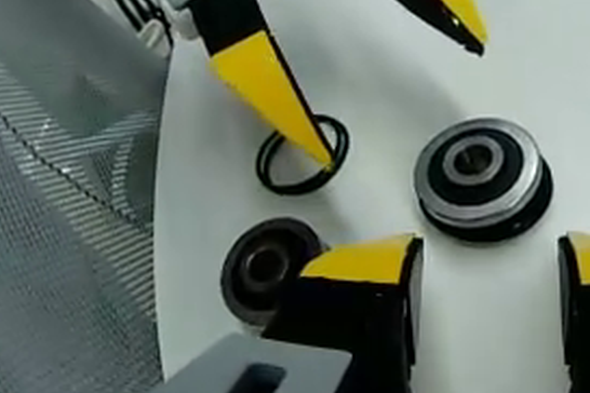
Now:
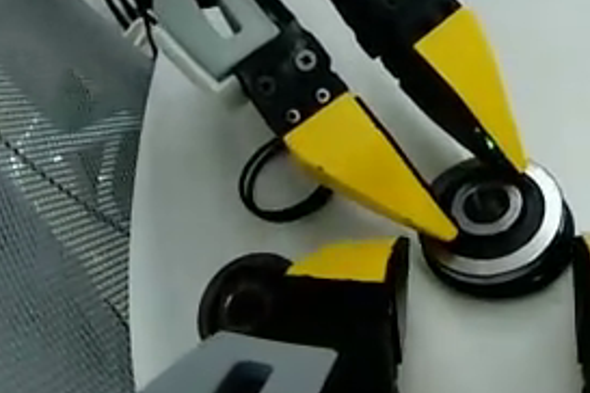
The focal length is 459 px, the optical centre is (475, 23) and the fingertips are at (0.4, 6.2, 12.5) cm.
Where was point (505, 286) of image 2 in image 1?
[487, 229]
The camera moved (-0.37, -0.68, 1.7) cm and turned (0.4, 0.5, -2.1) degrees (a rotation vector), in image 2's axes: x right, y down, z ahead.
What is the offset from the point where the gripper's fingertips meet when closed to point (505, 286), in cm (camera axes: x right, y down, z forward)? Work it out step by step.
Match in image 1: (487, 229)
Lens distortion: too large to triangulate
Estimated depth ≈ 10.8 cm
Right of the camera ≈ 0.8 cm
Down from the camera ≈ 7.0 cm
From the fingertips = (right, down, depth) - fingertips = (0.8, 7.0, 10.8) - (0.4, 6.2, 12.5) = (0.4, 0.8, -1.7) cm
Would the fingertips close on that exact spot? yes
